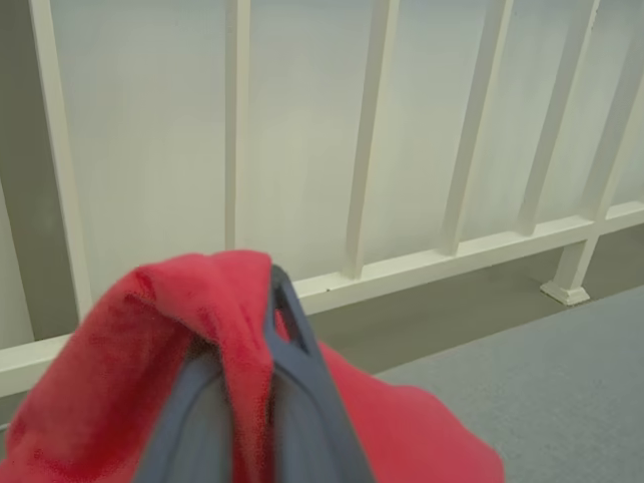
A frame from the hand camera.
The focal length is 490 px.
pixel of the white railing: column 235, row 83
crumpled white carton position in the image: No crumpled white carton in this image
